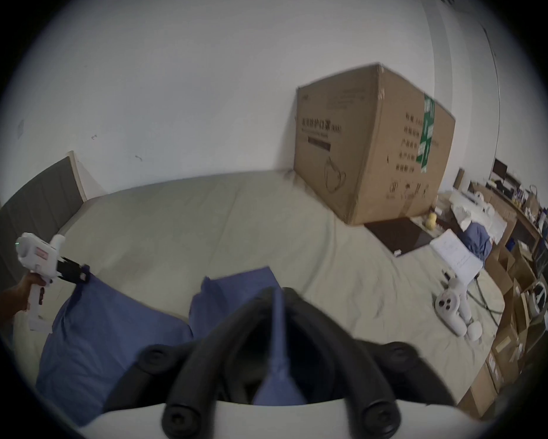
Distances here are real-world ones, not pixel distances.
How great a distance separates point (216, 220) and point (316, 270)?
12.78 inches

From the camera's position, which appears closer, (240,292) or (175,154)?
(240,292)

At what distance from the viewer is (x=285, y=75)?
676 millimetres

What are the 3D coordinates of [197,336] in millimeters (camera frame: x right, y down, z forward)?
(-120, 183, 204)

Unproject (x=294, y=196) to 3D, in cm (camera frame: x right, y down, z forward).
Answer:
(8.2, -9.3, 65.6)

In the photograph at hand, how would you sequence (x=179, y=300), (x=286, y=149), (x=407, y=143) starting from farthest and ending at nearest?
(x=286, y=149) > (x=407, y=143) > (x=179, y=300)

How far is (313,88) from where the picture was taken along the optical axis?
58.0 cm

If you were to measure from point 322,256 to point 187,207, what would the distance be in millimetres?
484

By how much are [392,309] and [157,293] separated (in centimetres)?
48.2

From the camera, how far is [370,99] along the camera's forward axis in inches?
12.19

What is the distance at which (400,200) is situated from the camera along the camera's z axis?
0.48 m

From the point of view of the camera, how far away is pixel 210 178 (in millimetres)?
818

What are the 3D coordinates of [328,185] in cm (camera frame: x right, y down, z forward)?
(20.5, -13.0, 60.3)

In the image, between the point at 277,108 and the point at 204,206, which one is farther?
the point at 277,108

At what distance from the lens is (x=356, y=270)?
1.124 ft

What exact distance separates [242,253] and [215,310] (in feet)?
0.52

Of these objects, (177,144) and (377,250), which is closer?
(377,250)

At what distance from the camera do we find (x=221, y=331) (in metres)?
0.06

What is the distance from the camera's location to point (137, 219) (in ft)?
1.61

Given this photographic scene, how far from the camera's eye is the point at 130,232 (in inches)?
16.82

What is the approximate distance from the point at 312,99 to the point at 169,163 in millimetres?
807

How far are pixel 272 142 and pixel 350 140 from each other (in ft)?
1.78

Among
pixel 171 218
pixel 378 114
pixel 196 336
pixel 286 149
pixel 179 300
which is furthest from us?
pixel 286 149
